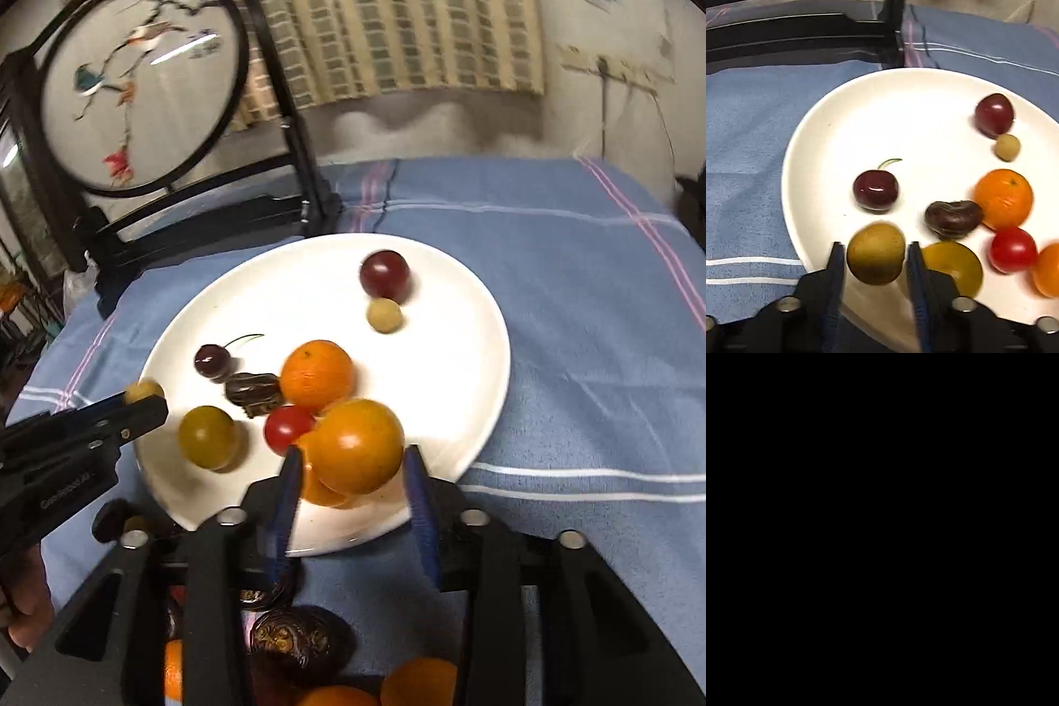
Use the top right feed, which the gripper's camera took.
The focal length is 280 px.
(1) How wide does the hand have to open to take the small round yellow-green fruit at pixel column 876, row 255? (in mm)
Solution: In reality, the small round yellow-green fruit at pixel column 876, row 255 is 24 millimeters wide.
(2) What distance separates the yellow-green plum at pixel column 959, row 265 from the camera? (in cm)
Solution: Seen from the camera, the yellow-green plum at pixel column 959, row 265 lies at a depth of 13.1 centimeters.
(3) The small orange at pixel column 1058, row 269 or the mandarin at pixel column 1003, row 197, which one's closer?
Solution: Of the mandarin at pixel column 1003, row 197 and the small orange at pixel column 1058, row 269, the shallower in depth is the small orange.
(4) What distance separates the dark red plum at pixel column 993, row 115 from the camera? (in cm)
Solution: The dark red plum at pixel column 993, row 115 lies at roughly 22.8 centimeters from the camera.
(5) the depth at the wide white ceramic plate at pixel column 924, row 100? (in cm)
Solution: The camera is separated from the wide white ceramic plate at pixel column 924, row 100 by 25.5 centimeters.
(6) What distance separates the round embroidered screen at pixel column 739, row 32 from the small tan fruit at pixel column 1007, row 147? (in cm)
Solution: The vector from the round embroidered screen at pixel column 739, row 32 to the small tan fruit at pixel column 1007, row 147 has a length of 29.5 centimeters.
